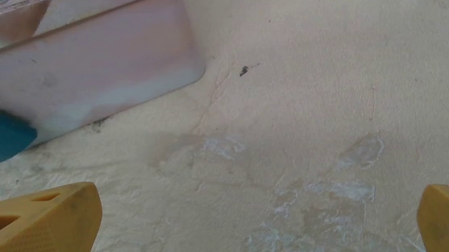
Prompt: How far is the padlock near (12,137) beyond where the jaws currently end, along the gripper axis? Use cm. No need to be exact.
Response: 6 centimetres in the pointing direction.

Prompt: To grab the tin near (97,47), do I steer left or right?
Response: The tin near (97,47)? left.

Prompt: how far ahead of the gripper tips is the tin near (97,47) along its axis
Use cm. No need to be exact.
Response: 8 centimetres along the approach axis.

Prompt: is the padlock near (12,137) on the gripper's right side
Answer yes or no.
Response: No

